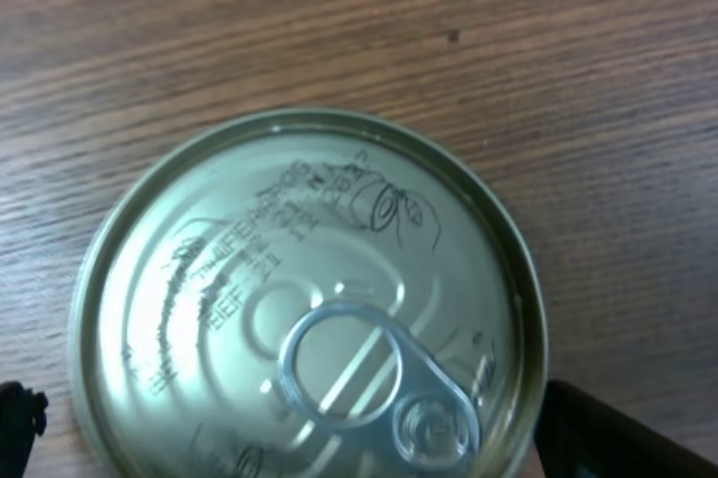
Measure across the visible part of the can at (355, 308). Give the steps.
True span: about 8.0 cm
Edge pixels: (73, 308), (543, 308)
Span in the image = 543 - 73 = 470 px
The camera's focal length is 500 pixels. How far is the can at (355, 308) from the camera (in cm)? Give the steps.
Distance = focal length * true span / span in the image = 500 * 8.0 / 470 = 8.5 cm
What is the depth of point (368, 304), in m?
0.09
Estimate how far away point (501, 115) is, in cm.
12.0
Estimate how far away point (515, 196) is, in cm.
11.9
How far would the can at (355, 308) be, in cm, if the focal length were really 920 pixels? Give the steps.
Distance = focal length * true span / span in the image = 920 * 8.0 / 470 = 15.7 cm
